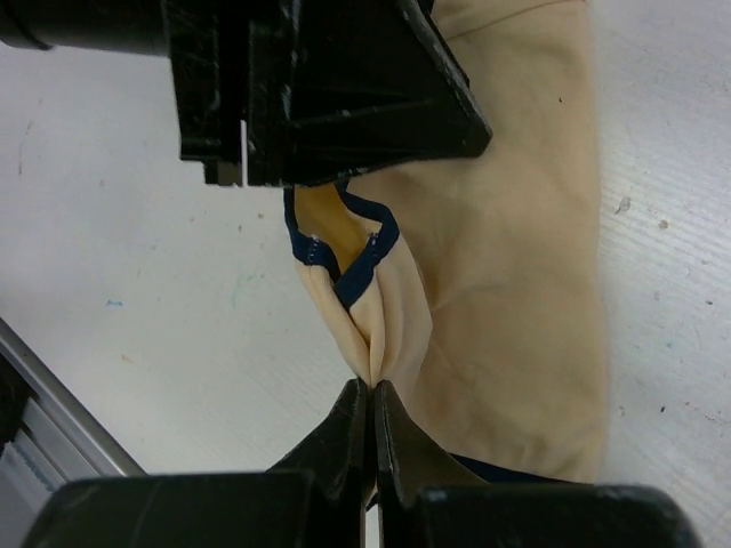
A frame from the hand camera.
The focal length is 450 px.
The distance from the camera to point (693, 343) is 0.16 m.
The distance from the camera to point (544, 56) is 0.17 m.
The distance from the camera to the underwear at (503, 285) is 0.18 m.
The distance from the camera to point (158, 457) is 0.29 m.
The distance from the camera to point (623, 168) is 0.17 m.
